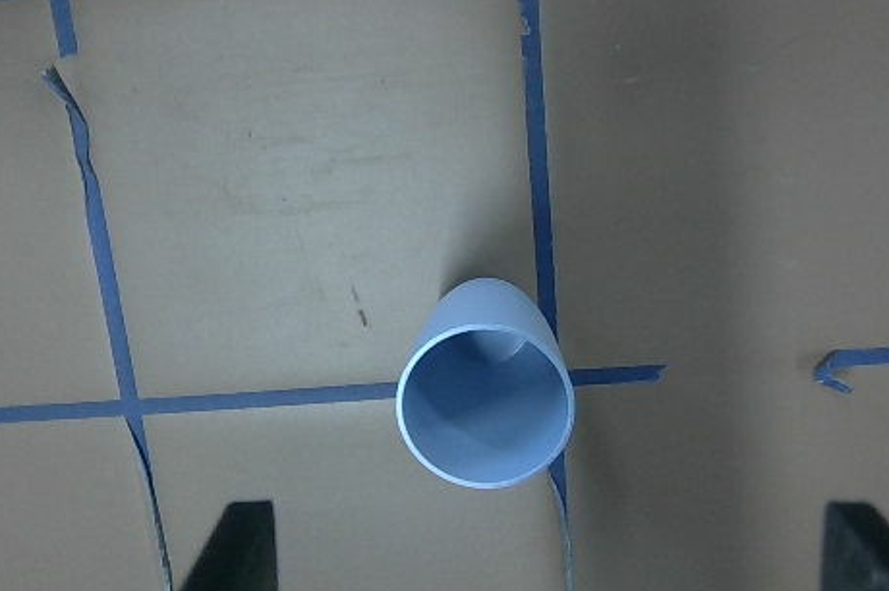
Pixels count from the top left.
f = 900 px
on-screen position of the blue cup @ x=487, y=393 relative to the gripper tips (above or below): above
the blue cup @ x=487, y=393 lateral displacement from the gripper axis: left by 7 mm
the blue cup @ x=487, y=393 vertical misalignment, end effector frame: down by 79 mm
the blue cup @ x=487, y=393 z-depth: 476 mm
